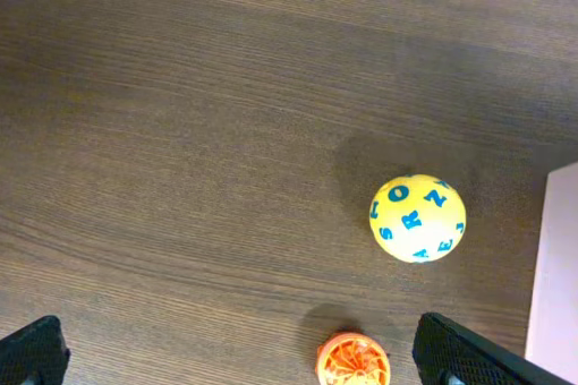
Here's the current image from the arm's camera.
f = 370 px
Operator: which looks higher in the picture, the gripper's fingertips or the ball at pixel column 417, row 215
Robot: In the picture, the ball at pixel column 417, row 215 appears higher than the gripper's fingertips.
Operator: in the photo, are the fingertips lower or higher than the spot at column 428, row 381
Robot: The fingertips are higher in the photo.
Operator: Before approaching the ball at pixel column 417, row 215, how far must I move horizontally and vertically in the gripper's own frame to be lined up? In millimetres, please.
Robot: Aligning the claw with the ball at pixel column 417, row 215 in the gripper's own frame takes 118 millimetres to the right and 44 millimetres down.
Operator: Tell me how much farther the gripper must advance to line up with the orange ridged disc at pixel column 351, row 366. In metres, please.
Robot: I'd say 0.115 metres.
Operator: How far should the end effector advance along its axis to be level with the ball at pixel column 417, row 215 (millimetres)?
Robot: Roughly 150 millimetres.
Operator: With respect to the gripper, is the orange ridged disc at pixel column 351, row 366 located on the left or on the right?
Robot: It's right for the orange ridged disc at pixel column 351, row 366.
